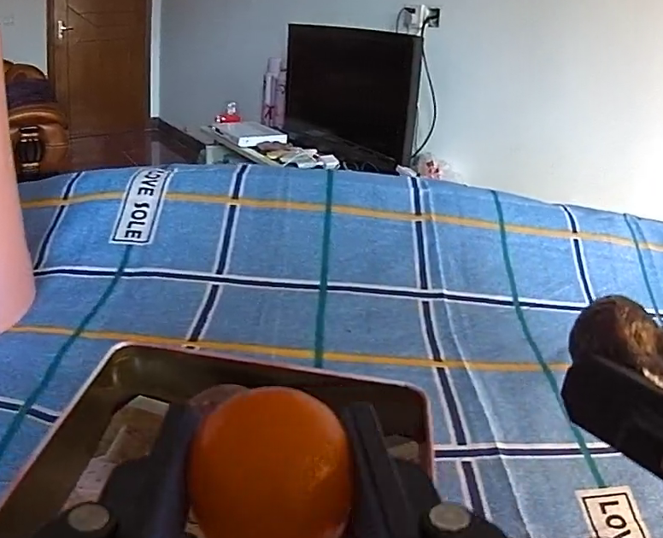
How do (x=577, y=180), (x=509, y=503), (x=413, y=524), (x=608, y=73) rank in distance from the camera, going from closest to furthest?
1. (x=413, y=524)
2. (x=509, y=503)
3. (x=608, y=73)
4. (x=577, y=180)

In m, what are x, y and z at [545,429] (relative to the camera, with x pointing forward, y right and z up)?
(0.275, 0.126, -0.091)

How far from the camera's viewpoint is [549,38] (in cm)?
132.0

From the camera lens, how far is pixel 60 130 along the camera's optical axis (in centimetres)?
285.9

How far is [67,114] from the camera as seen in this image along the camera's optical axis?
375.8 cm

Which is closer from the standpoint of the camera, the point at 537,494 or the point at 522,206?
the point at 537,494

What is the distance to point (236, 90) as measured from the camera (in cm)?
297.2

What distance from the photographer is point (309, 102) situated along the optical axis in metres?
2.042

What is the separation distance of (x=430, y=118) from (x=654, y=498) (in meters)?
1.681

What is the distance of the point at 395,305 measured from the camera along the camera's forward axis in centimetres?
38.0

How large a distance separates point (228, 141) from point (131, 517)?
7.312 feet

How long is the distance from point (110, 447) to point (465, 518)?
200 mm

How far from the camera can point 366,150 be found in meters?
1.818

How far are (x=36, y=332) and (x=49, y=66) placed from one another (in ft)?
13.614

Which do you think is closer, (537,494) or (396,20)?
(537,494)

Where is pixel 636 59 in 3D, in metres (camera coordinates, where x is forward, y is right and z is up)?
(1.124, 0.816, 0.547)

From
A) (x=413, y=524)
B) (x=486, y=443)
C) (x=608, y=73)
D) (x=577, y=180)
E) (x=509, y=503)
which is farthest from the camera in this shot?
(x=577, y=180)

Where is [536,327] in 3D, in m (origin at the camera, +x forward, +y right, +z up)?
(0.377, 0.158, -0.043)

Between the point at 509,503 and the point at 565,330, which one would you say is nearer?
the point at 509,503

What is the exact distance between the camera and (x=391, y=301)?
38.4 centimetres

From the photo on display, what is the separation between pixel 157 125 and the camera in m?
4.252

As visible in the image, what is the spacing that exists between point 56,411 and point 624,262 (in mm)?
480

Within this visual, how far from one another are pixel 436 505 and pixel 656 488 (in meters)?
0.239
